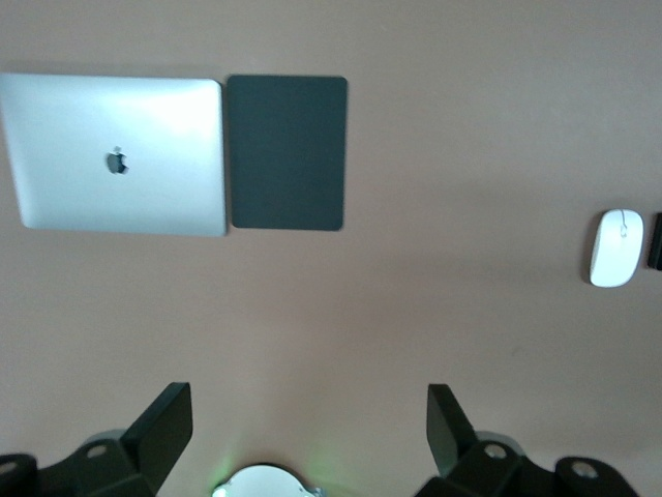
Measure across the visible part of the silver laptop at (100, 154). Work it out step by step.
True size ≈ 30.5 cm
Opposite edges: (8, 151), (223, 158)
Size in the image = sqrt((223 - 8)^2 + (158 - 151)^2) = 215 px
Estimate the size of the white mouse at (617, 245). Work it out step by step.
True size ≈ 11.3 cm
Opposite edges: (609, 287), (625, 209)
Size in the image = sqrt((625 - 609)^2 + (287 - 209)^2) = 80 px
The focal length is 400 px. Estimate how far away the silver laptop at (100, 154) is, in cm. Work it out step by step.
Distance from the camera = focal length * true size / size in the image = 400 * 30.5 / 215 = 56.7 cm
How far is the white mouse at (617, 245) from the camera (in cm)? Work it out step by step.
Distance from the camera = focal length * true size / size in the image = 400 * 11.3 / 80 = 56.5 cm
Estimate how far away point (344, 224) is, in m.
0.58
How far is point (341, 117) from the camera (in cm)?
53.7
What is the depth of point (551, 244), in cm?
57.8
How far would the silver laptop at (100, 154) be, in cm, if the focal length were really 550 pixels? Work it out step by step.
Distance from the camera = focal length * true size / size in the image = 550 * 30.5 / 215 = 78.0 cm
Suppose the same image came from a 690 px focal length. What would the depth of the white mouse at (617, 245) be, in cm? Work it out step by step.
Distance from the camera = focal length * true size / size in the image = 690 * 11.3 / 80 = 97.5 cm
